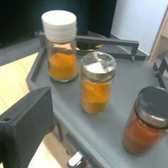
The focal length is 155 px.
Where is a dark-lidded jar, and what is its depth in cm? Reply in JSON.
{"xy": [150, 120], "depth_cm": 19.4}
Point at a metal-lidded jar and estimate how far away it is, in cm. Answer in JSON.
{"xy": [97, 83], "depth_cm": 25.0}
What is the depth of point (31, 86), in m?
0.306
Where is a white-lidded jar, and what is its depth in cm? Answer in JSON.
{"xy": [59, 46], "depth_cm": 28.8}
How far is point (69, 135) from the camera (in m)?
0.257
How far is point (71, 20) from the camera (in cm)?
28.2
